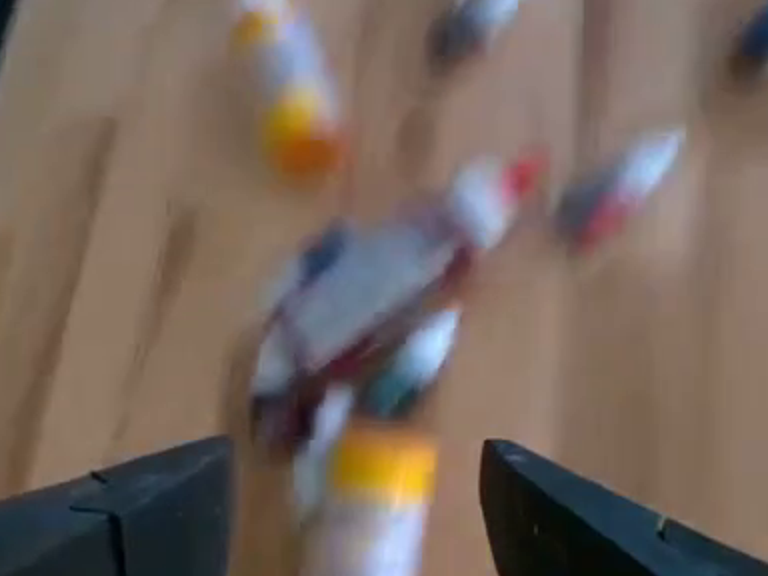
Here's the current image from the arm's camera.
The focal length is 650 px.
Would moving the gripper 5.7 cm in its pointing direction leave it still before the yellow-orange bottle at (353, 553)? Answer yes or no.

Yes.

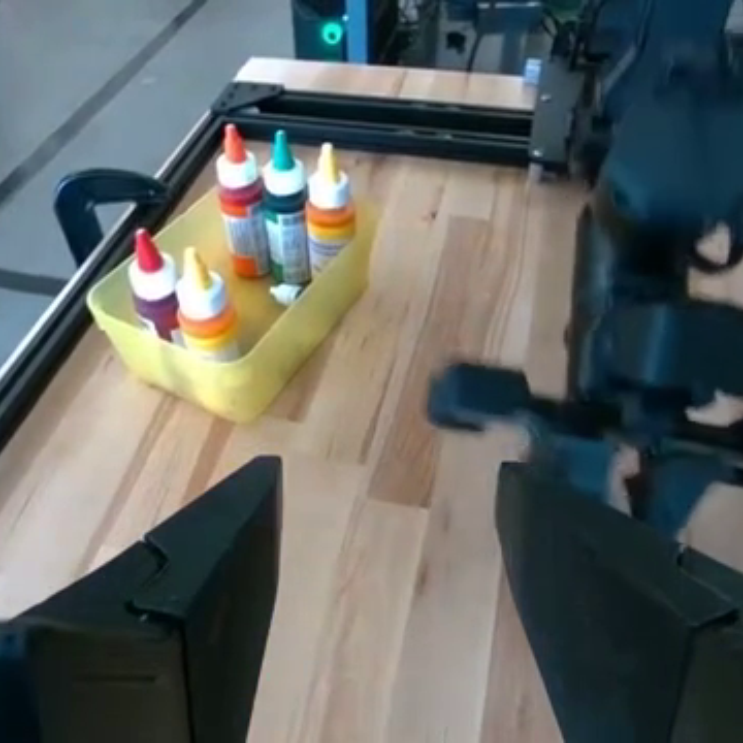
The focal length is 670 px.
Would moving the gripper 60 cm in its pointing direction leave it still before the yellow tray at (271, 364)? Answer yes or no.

No.

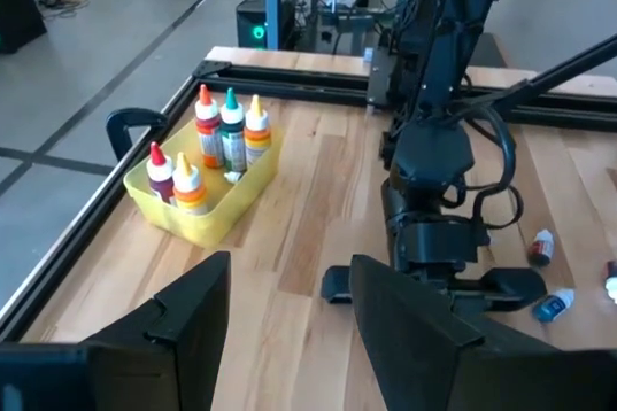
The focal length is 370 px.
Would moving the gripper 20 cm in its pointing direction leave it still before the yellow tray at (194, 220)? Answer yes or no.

Yes.

